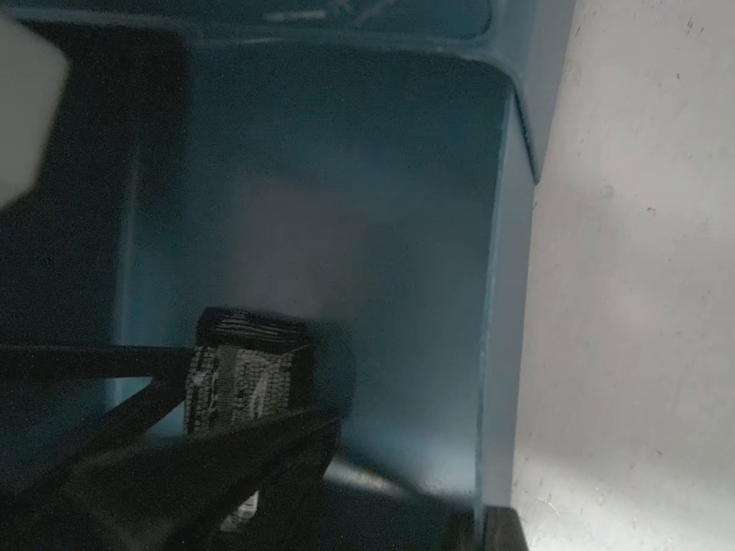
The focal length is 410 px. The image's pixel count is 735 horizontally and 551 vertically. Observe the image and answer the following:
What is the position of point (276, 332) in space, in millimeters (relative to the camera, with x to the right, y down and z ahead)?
(-32, 20, 160)

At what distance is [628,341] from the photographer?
122mm

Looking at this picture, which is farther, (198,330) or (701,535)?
(198,330)

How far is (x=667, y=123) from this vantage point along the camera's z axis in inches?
4.81

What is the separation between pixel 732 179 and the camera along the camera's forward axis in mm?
114

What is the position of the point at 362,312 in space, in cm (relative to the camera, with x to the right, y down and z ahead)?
(0.0, 1.2, 15.0)

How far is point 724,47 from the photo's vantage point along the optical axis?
4.60 inches

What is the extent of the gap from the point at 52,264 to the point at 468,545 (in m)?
0.181

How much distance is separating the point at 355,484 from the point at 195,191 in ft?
0.414

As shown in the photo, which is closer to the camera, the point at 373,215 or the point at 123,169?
the point at 373,215

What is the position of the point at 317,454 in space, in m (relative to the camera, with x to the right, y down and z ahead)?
(-0.016, 0.058, 0.145)

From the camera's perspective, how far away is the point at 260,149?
17.1cm

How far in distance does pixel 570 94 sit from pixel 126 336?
0.201 meters

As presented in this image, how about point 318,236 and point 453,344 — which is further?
point 318,236

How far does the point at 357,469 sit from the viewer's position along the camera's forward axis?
0.483ft

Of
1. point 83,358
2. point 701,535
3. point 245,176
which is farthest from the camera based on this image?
point 245,176

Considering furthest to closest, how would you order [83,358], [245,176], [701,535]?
[245,176]
[83,358]
[701,535]

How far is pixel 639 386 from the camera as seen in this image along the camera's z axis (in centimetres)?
12.0

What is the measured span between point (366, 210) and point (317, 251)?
2.4 centimetres

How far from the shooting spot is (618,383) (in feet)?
0.402

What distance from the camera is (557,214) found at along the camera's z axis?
0.134 meters

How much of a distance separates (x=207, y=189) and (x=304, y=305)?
0.209 ft

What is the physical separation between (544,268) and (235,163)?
126mm
